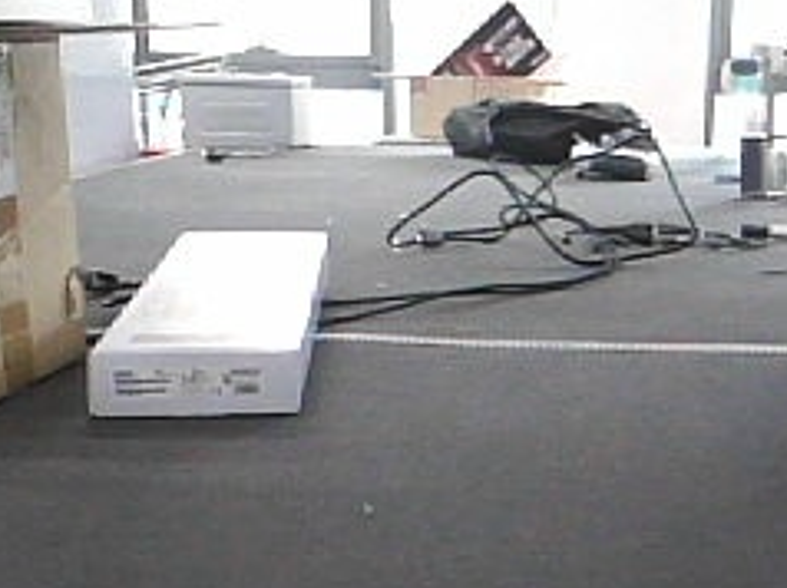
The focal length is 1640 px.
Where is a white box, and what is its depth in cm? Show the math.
Location: (213, 341)
Opposite edges: (114, 323), (312, 323)
Size in the image = 312 − 114 = 198 px
True size ≈ 14.1 cm
Distance from the camera = focal length × true size ÷ size in the image = 1640 × 14.1 ÷ 198 = 116.8 cm
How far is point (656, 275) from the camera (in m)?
1.74
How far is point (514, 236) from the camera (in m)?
2.02
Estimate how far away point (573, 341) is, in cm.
138.1
